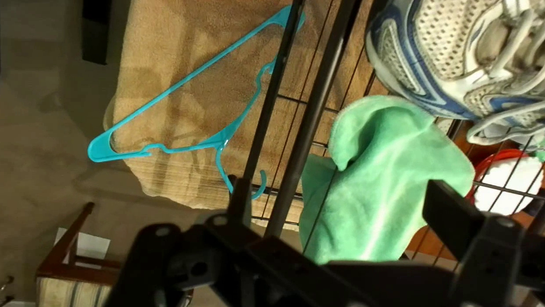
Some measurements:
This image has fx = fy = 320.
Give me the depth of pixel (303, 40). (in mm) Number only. 538
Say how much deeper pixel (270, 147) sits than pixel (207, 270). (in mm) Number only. 488
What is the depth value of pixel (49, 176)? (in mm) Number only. 1392
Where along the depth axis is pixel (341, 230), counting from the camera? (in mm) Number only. 301
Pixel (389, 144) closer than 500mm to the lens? yes
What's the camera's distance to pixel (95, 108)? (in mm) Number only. 1301
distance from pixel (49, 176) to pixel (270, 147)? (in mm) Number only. 1242
